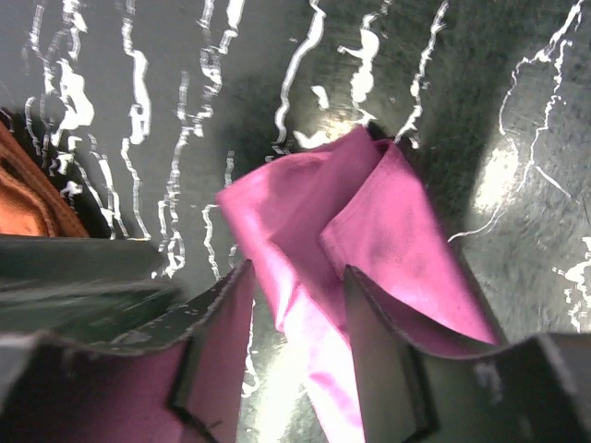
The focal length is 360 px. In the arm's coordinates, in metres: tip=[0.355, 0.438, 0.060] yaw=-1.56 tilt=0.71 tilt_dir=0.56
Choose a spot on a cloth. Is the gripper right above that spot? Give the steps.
Cloth: at (339, 203)
Where the gripper would land: (305, 262)
Gap right in the picture: about 0.010 m
Gap up in the picture: about 0.025 m
Picture right, in the arm's axes = (cos(yaw), sin(yaw)) = (cos(-1.56), sin(-1.56)) = (0.011, -1.000)
Picture up, in the arm's axes = (-sin(yaw), cos(yaw)) = (1.000, 0.011)
Move = gap right * picture right + gap up * picture up = 0.010 * (0.011, -1.000) + 0.025 * (1.000, 0.011) = (0.025, -0.010) m
Target = tip + move = (0.355, 0.438) + (0.025, -0.010) = (0.380, 0.428) m
Length of the move = sqrt(0.025^2 + (-0.010)^2) = 0.027 m
Lined up (within 0.02 m)? 0.027 >= 0.02, so no
